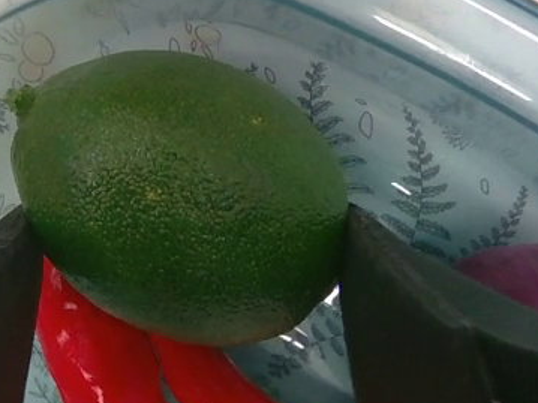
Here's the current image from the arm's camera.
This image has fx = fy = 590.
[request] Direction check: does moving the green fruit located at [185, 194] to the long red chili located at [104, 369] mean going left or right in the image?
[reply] left
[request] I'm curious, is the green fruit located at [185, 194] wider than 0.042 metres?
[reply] yes
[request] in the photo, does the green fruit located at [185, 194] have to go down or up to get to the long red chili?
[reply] down
